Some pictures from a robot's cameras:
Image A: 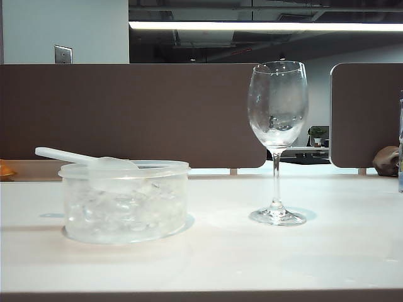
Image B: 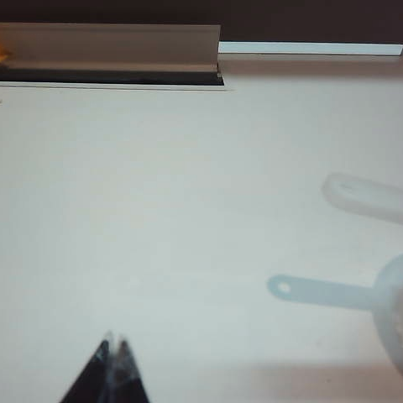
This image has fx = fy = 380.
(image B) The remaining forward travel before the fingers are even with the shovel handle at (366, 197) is 23 centimetres.
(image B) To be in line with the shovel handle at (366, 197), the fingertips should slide 19 centimetres to the right.
